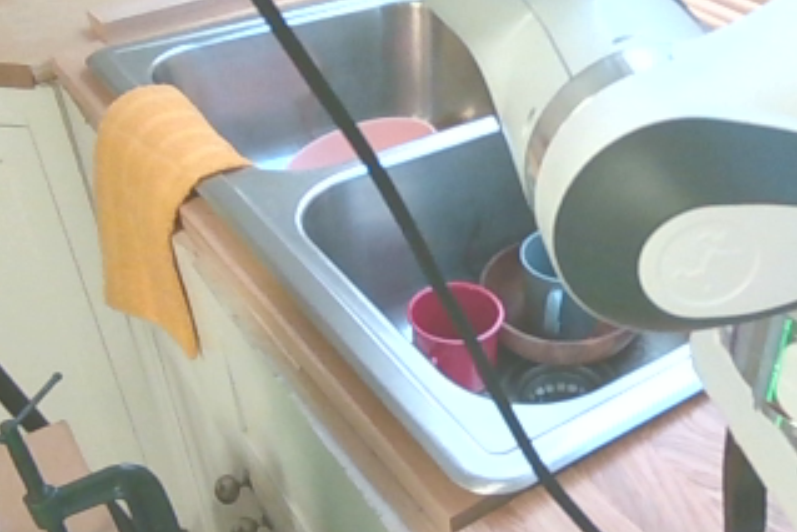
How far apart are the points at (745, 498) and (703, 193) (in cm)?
27.4
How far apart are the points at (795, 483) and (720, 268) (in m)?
0.162
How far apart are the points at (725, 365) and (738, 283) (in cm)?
18.1
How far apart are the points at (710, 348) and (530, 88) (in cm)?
20.2
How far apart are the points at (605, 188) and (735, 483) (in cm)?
26.7
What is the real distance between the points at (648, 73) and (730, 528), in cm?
30.3
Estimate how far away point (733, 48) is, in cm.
32.1
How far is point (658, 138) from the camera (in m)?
0.306
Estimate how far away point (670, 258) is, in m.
0.317
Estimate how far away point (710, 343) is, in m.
0.513
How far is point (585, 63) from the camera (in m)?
0.350
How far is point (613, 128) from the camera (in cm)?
31.2
